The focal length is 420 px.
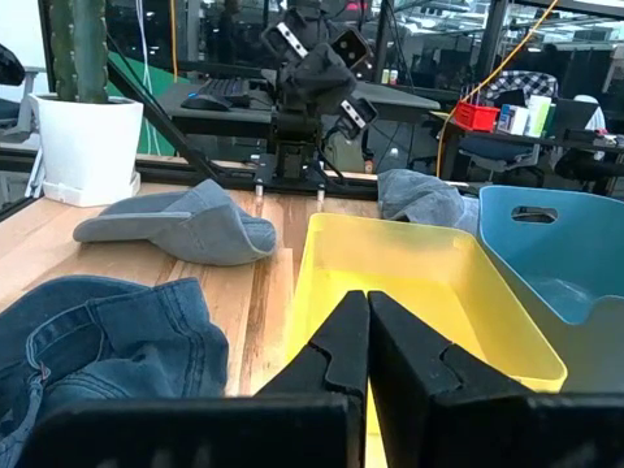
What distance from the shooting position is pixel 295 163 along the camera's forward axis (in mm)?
748

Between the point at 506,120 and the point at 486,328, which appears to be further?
the point at 506,120

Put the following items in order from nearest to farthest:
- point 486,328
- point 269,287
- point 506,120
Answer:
1. point 486,328
2. point 269,287
3. point 506,120

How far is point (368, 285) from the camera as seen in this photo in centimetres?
48.1

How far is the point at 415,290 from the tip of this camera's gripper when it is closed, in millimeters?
389

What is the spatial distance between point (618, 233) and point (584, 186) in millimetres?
3823

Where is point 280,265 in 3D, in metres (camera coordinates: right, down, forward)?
(-0.037, 0.038, 0.505)

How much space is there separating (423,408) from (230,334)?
33.5cm

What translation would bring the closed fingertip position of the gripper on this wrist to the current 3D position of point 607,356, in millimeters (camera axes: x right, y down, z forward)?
(176, 61, 153)

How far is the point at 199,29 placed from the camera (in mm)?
3200

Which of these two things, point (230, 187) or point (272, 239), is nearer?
point (272, 239)

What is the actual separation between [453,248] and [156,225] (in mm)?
336

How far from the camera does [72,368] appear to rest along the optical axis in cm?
30.6

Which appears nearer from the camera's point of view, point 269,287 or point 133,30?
point 269,287

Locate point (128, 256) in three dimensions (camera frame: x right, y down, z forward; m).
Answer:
(-0.209, 0.026, 0.488)

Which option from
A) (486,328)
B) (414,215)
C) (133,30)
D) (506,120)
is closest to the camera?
(486,328)

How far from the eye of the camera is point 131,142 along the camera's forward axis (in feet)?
2.038

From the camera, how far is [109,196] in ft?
2.035

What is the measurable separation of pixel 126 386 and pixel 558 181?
4.112m

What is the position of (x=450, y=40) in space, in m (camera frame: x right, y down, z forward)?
(1.134, -1.577, 3.373)

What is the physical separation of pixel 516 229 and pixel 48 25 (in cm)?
65.7

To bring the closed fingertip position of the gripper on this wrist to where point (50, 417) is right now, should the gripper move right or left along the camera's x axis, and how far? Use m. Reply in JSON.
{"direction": "left", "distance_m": 0.037}

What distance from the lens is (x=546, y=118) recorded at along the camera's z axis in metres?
2.334

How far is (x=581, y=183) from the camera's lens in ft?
11.887

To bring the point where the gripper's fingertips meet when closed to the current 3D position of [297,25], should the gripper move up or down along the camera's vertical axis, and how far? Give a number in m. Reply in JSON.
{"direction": "up", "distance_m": 0.283}

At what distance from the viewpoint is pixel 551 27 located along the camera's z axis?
3290 mm

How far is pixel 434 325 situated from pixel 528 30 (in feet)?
11.730
